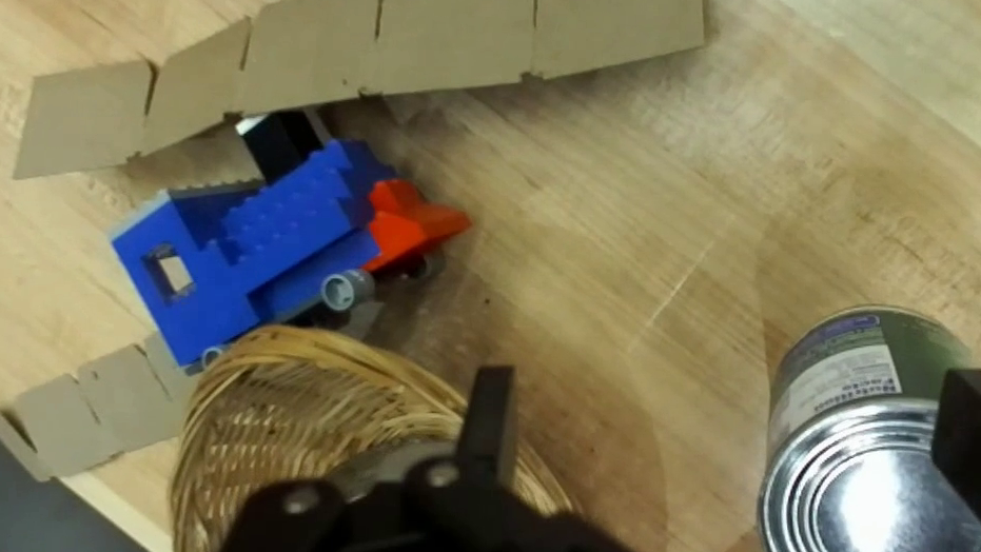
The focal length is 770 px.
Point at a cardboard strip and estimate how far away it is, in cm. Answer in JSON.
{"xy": [456, 17], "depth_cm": 23.8}
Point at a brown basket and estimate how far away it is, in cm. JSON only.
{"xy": [307, 398], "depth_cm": 27.7}
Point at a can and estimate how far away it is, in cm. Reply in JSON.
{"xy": [864, 514], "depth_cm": 18.2}
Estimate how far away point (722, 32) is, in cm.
23.2
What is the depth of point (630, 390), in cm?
27.7
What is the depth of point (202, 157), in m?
0.30
